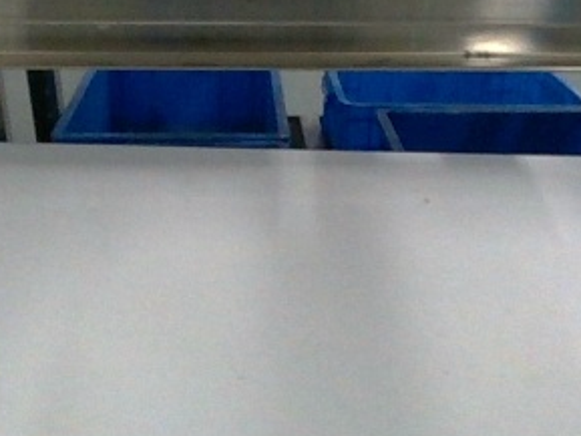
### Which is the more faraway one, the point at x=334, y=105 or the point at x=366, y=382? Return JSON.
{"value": "point at x=334, y=105"}

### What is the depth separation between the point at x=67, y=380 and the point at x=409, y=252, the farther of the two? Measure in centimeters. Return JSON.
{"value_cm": 9.6}

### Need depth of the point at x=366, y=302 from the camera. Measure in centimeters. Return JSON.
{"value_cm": 48.3}

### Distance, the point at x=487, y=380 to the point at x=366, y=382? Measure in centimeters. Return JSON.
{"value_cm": 6.3}

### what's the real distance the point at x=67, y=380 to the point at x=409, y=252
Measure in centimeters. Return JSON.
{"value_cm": 22.3}

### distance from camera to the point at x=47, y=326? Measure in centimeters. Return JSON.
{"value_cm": 45.8}

